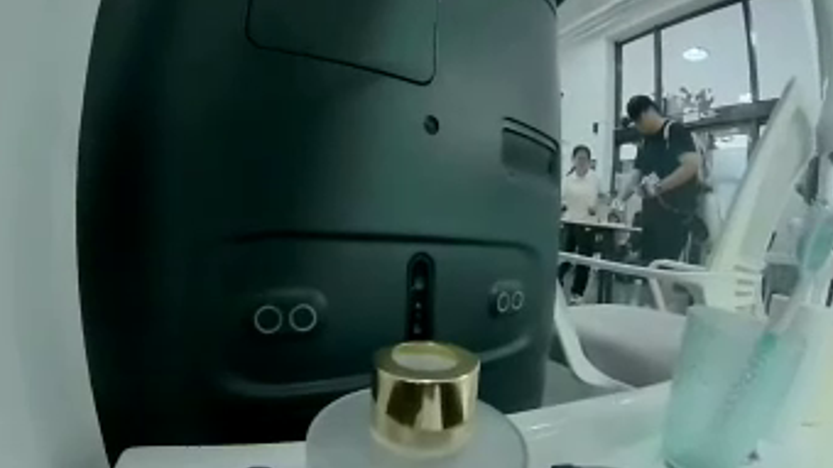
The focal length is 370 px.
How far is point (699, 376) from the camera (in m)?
0.181
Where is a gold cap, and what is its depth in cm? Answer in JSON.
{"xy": [427, 385], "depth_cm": 8.9}
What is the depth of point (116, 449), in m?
0.203
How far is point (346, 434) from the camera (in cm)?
9.7
